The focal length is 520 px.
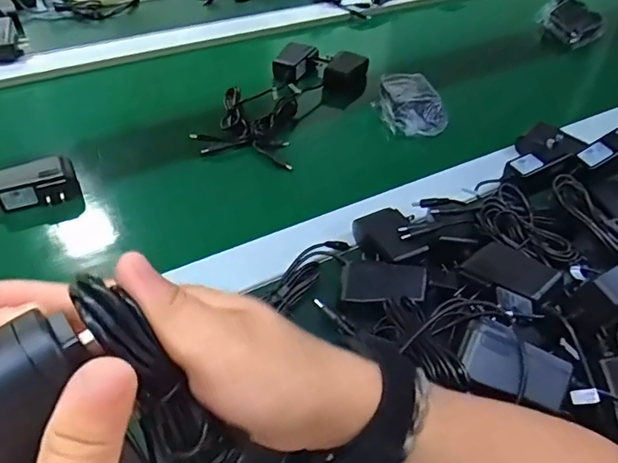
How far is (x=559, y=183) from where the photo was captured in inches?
18.88

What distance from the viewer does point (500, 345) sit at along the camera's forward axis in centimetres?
35.0

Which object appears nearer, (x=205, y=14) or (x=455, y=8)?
(x=205, y=14)

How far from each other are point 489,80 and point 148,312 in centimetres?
108.4

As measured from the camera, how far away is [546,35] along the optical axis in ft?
2.978

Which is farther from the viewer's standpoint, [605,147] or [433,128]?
[433,128]

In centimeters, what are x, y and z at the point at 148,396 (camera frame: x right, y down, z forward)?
(-5.6, 5.7, 18.4)

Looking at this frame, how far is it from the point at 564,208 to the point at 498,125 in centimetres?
77.4

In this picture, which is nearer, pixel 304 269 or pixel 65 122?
pixel 304 269

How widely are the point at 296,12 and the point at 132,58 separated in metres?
0.302

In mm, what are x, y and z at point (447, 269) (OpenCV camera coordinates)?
(123, 34, 464)

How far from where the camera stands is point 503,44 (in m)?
1.019

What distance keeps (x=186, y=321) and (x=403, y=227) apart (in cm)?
31.3

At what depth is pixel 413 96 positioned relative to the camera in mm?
645

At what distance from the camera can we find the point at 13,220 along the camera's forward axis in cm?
52.9

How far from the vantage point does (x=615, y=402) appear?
1.131 ft

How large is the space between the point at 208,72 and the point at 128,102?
13.1 cm

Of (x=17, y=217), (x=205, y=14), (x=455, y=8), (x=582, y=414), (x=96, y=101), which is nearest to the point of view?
(x=582, y=414)

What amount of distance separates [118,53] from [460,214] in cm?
55.6

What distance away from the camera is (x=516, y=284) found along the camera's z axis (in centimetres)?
38.0

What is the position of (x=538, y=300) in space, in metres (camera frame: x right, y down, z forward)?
(0.161, 0.049, 0.366)

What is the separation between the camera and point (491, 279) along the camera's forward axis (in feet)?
1.287

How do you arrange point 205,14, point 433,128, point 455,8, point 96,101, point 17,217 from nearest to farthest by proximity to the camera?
point 17,217 < point 433,128 < point 96,101 < point 205,14 < point 455,8
